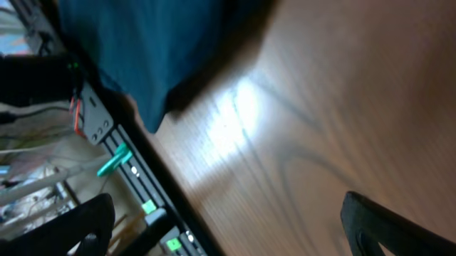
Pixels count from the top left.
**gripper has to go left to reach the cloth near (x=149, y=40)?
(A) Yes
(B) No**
A

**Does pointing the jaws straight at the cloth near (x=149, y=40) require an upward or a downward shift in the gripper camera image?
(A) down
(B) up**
B

